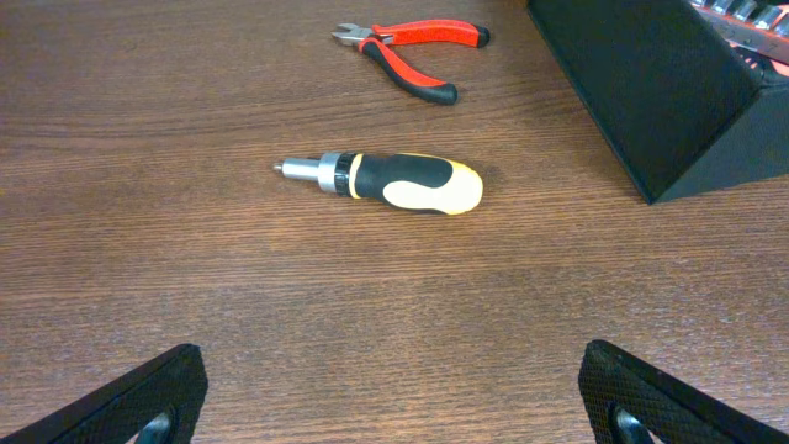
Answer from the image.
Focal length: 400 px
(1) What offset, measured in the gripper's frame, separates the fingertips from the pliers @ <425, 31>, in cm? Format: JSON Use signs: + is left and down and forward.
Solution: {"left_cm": -2.1, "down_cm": -7.0, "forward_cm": 24.0}
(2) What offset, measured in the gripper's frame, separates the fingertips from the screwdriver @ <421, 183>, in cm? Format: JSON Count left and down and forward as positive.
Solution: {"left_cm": -1.3, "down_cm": -0.3, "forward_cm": 11.4}
